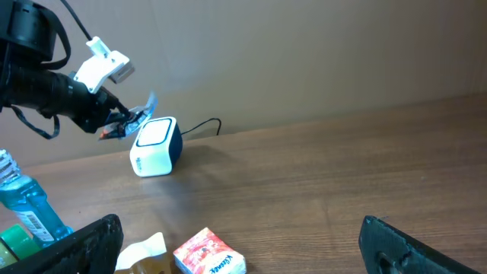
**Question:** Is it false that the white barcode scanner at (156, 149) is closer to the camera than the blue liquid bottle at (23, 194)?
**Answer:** yes

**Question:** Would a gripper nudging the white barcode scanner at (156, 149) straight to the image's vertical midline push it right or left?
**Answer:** right

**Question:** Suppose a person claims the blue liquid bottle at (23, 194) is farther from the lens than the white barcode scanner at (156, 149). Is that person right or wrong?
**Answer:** wrong

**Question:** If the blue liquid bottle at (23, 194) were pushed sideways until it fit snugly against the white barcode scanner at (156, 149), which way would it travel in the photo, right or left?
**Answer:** right

